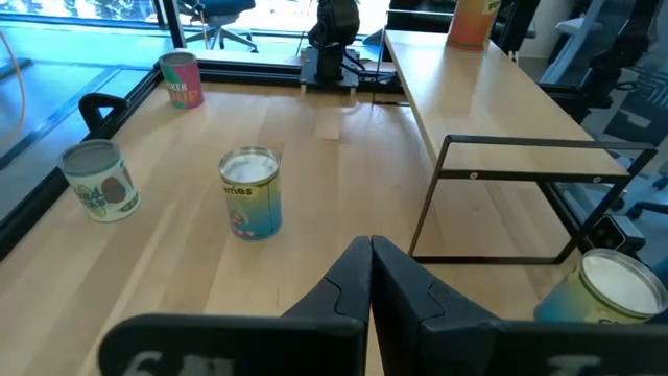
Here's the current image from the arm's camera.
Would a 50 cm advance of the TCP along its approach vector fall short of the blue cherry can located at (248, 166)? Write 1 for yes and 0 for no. 0
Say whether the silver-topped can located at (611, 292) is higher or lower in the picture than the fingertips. lower
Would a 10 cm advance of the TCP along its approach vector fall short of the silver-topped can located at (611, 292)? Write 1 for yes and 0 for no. 1
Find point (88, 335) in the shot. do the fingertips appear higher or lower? higher
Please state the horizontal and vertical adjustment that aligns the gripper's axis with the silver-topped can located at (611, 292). 22.9 cm right, 12.8 cm down
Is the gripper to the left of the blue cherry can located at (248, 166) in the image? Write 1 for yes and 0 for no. 0
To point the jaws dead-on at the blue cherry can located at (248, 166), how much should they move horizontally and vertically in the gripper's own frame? 11.2 cm left, 4.9 cm down
